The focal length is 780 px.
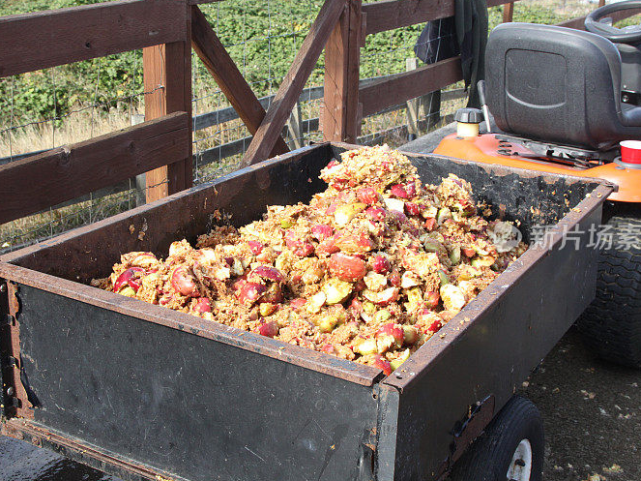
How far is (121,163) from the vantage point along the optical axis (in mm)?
3880

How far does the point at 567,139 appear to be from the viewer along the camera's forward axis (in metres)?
4.01

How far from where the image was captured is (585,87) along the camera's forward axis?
12.4 feet

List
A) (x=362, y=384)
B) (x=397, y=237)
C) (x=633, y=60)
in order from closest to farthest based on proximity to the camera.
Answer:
(x=362, y=384)
(x=397, y=237)
(x=633, y=60)

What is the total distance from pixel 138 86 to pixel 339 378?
801cm

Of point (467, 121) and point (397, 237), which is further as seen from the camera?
point (467, 121)

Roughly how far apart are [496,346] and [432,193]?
1288 millimetres

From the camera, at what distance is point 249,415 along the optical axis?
200 centimetres

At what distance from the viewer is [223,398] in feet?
6.67

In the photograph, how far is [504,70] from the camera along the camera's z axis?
4.05 meters

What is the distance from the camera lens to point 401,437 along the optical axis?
1822mm

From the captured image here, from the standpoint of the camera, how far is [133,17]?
12.4 ft

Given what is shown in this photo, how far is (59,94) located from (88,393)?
745 centimetres

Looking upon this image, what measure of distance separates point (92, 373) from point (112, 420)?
0.48ft

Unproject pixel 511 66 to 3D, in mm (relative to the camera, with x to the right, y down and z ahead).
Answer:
(985, -896, 4015)

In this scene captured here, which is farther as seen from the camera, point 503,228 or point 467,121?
point 467,121

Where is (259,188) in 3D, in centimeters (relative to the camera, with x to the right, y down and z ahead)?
(-28, -24, 359)

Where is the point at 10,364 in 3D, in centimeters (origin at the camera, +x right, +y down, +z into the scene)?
(-95, 38, 240)

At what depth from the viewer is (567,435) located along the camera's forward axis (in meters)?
3.49

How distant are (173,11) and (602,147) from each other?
2.31 metres

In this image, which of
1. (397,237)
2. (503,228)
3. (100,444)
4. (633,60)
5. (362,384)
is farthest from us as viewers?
(633,60)

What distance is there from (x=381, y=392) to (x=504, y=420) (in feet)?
2.66

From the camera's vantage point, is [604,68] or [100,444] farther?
[604,68]
